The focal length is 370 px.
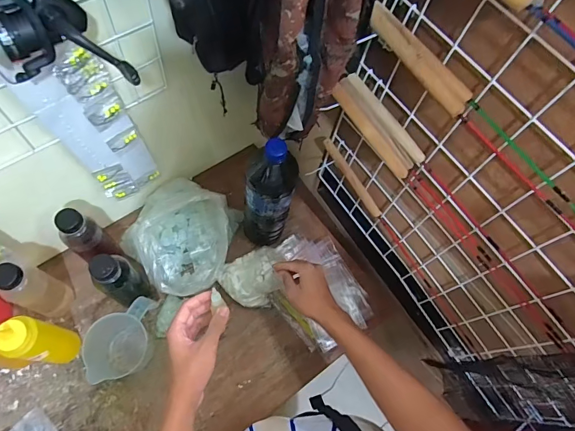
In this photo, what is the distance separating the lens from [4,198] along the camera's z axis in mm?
538

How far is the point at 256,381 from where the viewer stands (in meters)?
0.676

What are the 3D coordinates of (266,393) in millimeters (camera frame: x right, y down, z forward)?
(-40, 330, 673)

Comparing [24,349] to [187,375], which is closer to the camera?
[187,375]

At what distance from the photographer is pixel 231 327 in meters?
0.710

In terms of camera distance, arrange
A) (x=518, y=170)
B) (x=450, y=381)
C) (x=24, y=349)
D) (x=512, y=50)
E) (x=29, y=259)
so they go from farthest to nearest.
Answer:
1. (x=450, y=381)
2. (x=29, y=259)
3. (x=24, y=349)
4. (x=518, y=170)
5. (x=512, y=50)

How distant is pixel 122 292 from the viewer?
60.2cm

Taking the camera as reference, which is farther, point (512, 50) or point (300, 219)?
point (300, 219)

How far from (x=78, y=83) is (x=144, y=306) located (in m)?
0.379

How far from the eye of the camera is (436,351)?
0.816 m

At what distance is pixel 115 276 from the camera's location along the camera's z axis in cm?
57.3

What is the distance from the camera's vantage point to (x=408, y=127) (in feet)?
1.865

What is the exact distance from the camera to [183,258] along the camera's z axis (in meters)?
0.729

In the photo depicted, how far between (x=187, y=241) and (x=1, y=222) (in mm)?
317

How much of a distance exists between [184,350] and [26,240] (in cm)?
38.8

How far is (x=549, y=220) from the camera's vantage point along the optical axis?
18.30 inches

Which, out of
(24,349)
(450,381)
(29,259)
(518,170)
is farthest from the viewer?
(450,381)

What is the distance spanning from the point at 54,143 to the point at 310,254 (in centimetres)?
49.6

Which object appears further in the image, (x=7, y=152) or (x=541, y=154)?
(x=7, y=152)

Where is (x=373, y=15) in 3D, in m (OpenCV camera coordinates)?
(0.100, -0.238, 0.458)

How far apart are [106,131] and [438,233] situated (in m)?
0.543

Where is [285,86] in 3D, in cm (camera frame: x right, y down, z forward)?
(-0.5, -16.9, 49.6)

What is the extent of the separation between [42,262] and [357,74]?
68.9cm
